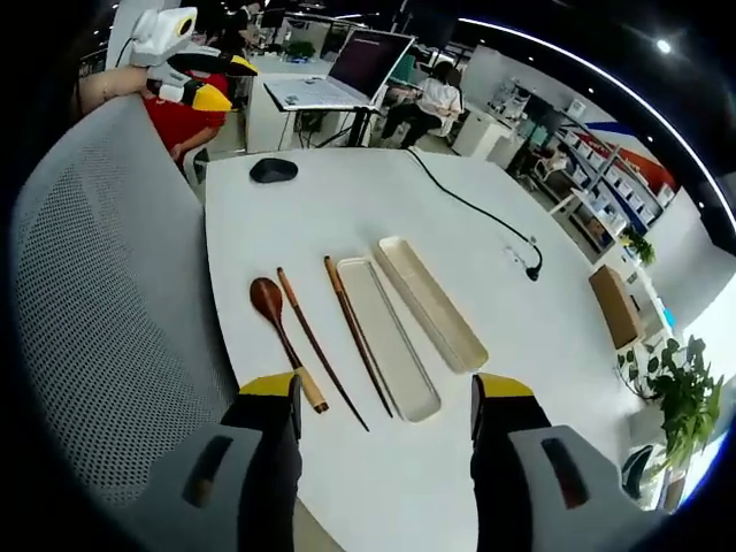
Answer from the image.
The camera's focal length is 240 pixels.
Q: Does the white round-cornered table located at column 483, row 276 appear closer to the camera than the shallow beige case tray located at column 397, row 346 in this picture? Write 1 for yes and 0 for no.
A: 0
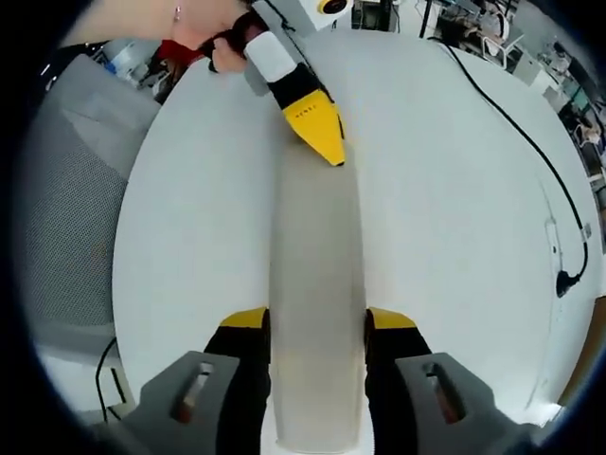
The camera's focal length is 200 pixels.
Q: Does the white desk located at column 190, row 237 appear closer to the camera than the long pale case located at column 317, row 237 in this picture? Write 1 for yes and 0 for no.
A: 0
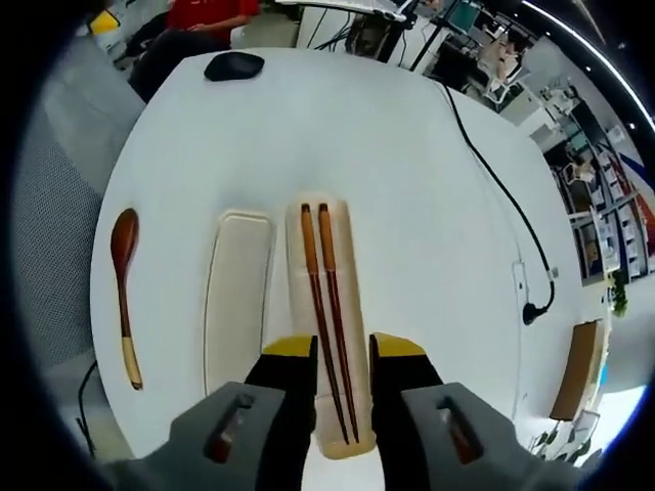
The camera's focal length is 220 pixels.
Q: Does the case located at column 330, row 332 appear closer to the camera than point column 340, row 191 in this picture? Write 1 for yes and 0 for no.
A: 1
